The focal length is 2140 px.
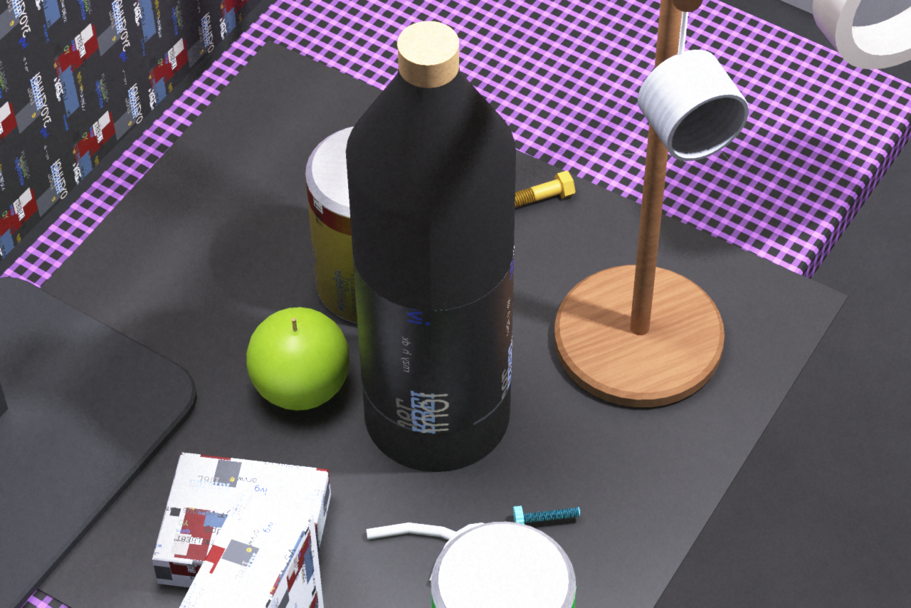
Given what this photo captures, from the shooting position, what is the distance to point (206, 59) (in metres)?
1.279

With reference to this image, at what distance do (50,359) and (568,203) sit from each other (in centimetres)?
34.5

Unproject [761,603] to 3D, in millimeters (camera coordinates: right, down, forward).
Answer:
(317, 311, 2220)

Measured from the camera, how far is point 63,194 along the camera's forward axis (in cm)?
120.6

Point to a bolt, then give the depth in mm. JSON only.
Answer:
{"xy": [544, 515], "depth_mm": 1229}

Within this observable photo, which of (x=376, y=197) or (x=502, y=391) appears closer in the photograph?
(x=376, y=197)

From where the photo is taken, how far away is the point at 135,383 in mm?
1288

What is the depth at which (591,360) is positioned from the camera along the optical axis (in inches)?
50.84

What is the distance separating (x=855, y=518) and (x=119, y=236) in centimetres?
114.7

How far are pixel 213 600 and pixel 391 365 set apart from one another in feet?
0.749

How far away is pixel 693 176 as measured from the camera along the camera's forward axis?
55.21 inches

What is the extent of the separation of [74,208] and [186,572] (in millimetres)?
301

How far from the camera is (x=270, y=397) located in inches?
49.68

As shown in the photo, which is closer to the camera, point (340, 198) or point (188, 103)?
point (340, 198)

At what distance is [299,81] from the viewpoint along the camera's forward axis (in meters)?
1.456

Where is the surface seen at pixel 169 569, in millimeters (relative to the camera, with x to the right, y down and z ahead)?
(-161, 149, 1198)

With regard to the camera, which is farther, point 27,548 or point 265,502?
point 27,548

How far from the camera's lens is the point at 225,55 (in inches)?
58.00
